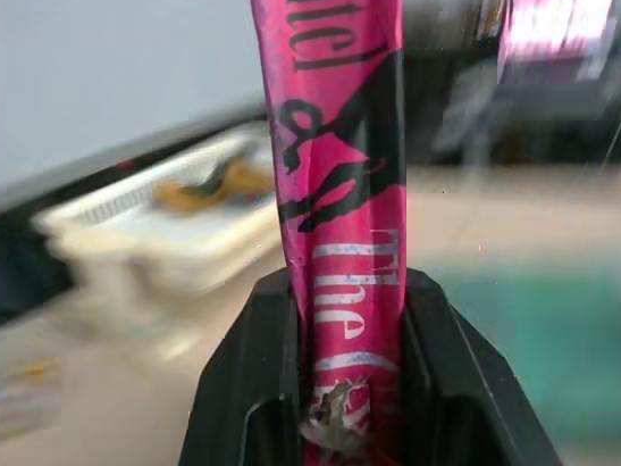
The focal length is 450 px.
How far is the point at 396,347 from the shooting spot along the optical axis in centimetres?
7.0

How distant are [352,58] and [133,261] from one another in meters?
0.327

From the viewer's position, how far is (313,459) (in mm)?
70

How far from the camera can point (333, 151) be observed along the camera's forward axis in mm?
70

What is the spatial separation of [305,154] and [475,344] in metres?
0.039

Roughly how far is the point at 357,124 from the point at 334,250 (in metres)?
0.020

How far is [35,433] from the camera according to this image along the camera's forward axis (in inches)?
12.22

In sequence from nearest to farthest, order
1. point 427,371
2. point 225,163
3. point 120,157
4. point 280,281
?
point 427,371
point 280,281
point 225,163
point 120,157

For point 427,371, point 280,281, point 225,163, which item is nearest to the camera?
point 427,371

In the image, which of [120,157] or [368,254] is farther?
[120,157]

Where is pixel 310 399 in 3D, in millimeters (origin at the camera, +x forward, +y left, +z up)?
(70, 0, -26)

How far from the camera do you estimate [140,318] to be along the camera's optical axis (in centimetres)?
42.7

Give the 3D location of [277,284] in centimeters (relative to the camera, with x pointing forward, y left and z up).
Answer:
(8.2, 0.6, -1.0)

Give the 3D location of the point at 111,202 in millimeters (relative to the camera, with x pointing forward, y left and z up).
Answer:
(545, 245, 37)

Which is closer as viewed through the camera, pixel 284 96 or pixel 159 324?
pixel 284 96

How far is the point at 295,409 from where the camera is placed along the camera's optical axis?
60 mm

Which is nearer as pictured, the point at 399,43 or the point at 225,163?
the point at 399,43

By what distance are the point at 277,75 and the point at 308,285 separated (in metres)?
0.034

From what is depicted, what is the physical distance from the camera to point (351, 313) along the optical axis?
71mm

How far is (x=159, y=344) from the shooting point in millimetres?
401

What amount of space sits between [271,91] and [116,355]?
38.5 cm

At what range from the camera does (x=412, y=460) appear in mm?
66

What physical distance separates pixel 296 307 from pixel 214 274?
0.308 m
